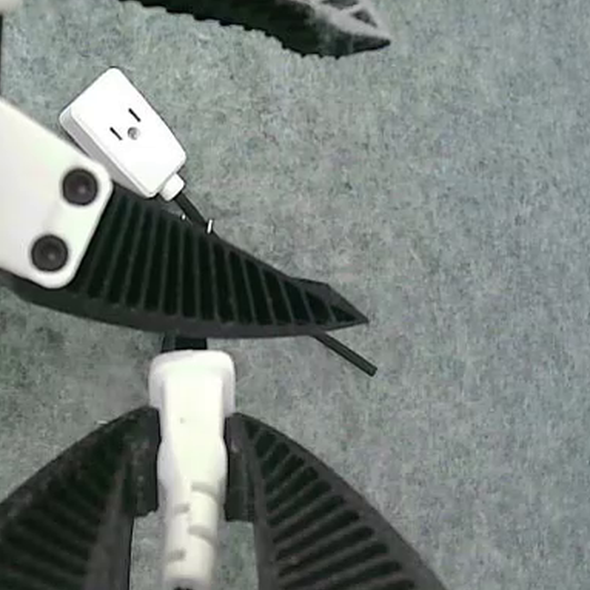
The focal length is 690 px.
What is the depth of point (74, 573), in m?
0.088
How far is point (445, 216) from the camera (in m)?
0.389
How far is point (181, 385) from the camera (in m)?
0.128
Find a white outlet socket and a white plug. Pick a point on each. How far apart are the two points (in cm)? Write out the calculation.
White outlet socket: pixel (124, 131), depth ≈ 29.0 cm
White plug: pixel (194, 482), depth ≈ 11.8 cm
Gap in the image plane ≈ 11.3 cm
Depth gap = 29.0 - 11.8 = 17.2 cm
Total distance = √(gap in the image plane² + depth gap²) = √(11.3² + 17.2²) = 20.6 cm
